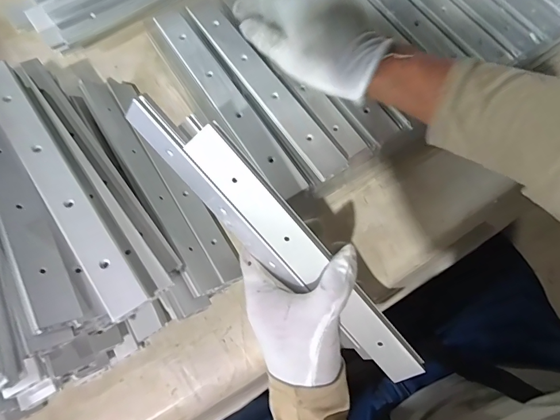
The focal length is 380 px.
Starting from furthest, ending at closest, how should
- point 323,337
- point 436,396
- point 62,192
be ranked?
point 436,396, point 62,192, point 323,337

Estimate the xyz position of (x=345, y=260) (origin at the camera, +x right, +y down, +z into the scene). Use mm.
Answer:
(49, 38, 289)

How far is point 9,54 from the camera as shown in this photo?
1.509 ft

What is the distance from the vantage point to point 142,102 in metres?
0.276

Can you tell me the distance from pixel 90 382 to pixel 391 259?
0.299 metres

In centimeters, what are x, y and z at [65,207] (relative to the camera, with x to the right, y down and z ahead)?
(-17.0, -0.2, 30.4)

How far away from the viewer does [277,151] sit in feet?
1.207

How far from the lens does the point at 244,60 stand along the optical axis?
0.398m

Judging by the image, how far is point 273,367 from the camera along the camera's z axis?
0.298 m

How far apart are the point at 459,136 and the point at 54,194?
0.329 m

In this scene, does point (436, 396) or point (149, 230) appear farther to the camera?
point (436, 396)

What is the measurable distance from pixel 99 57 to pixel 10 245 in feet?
0.904

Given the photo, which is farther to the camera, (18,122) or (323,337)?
(18,122)

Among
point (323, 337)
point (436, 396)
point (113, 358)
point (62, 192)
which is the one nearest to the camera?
point (323, 337)

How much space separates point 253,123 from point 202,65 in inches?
3.53

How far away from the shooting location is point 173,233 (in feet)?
1.131

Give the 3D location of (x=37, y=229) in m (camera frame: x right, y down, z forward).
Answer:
(-0.185, 0.015, 0.293)

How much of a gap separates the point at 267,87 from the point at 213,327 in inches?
9.42

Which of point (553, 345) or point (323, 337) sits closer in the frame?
point (323, 337)

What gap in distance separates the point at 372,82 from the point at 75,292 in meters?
0.287

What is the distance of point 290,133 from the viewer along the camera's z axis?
14.40 inches

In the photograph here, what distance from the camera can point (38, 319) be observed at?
0.254 metres

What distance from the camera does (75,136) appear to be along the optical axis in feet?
1.147
